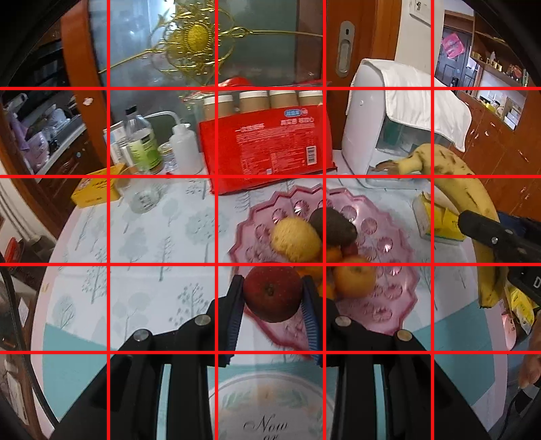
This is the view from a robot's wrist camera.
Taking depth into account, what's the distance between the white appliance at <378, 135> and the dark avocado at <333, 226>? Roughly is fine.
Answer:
Somewhere around 213 millimetres.
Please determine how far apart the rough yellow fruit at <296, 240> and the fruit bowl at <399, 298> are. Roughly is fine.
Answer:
Looks like 173 millimetres.
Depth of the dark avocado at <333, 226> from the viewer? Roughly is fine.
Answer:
298 millimetres.
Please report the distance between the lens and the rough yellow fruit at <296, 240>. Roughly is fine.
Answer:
Approximately 274 millimetres.
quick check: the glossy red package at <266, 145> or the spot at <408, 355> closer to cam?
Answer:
I'd say the spot at <408, 355>.
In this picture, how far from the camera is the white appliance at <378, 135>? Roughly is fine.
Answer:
330 millimetres, roughly.
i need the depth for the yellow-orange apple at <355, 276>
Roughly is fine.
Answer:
I'd estimate 258 millimetres.
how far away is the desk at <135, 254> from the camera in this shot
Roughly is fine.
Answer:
Estimated at 341 millimetres.
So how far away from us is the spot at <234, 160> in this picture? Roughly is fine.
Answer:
The spot at <234, 160> sits about 376 millimetres away.
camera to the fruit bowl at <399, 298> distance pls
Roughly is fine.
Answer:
Estimated at 240 millimetres.
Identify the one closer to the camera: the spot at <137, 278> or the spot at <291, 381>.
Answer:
It looks like the spot at <291, 381> is nearer.
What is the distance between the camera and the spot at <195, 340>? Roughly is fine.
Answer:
Approximately 63 millimetres.
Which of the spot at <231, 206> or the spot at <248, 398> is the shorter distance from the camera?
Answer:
Looks like the spot at <248, 398>.
